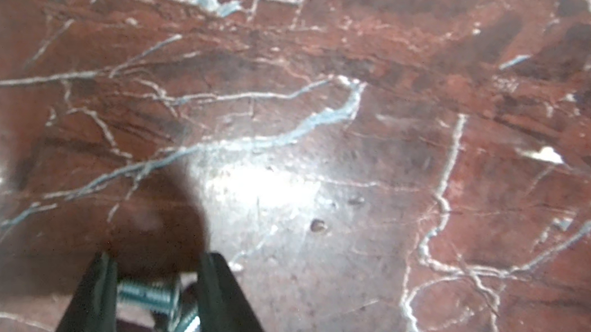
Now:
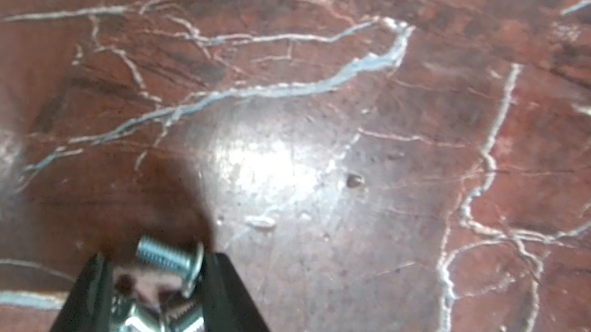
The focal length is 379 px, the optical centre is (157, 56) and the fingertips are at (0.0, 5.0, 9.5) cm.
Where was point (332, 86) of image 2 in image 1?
[293, 139]
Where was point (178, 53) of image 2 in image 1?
[147, 113]
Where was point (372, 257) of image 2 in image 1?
[338, 296]
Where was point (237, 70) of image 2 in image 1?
[202, 126]
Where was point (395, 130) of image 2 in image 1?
[354, 177]
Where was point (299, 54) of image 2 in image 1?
[260, 111]
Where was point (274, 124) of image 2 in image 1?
[239, 175]
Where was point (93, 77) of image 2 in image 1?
[66, 136]
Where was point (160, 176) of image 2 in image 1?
[132, 227]
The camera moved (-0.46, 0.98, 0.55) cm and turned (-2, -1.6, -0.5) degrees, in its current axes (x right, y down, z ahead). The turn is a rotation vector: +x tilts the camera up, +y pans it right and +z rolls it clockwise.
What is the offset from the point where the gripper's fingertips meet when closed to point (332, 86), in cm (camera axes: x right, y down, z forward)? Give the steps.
In image 1: (293, 139)
Lens distortion: small, but non-square pixels can throw off triangulation
Estimated depth ≈ 8.9 cm
Right of the camera = (x − centre x) × depth / focal length = (332 − 157) × 8.9 / 379 = 4.1 cm
Down from the camera = (y − centre y) × depth / focal length = (86 − 56) × 8.9 / 379 = 0.7 cm
From the fingertips = (right, down, depth) − fingertips = (4.1, 0.7, 8.9) − (0.0, 5.0, 9.5) = (4.1, -4.3, -0.6) cm
Between the fingers? no
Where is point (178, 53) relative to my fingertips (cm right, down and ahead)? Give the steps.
In image 1: (147, 113)
Lens distortion: small, but non-square pixels can throw off triangulation
Estimated depth ≈ 8.3 cm
Right of the camera = (x − centre x) × depth / focal length = (178 − 157) × 8.3 / 379 = 0.5 cm
Down from the camera = (y − centre y) × depth / focal length = (53 − 56) × 8.3 / 379 = -0.1 cm
From the fingertips = (right, down, depth) − fingertips = (0.5, -0.1, 8.3) − (0.0, 5.0, 9.5) = (0.5, -5.1, -1.2) cm
Between the fingers? no
